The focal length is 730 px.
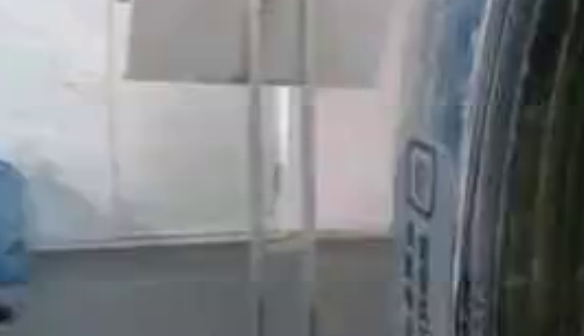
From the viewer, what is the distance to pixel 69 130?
295.6 cm

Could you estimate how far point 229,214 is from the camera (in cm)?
322.1

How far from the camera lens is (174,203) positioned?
316.4 cm

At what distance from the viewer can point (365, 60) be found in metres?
1.484

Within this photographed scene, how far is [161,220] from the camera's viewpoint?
10.342ft

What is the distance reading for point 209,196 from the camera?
10.480ft

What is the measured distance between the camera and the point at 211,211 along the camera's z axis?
320.2 cm

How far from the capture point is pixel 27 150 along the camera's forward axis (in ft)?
9.539

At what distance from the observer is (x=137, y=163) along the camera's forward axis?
311.2 cm
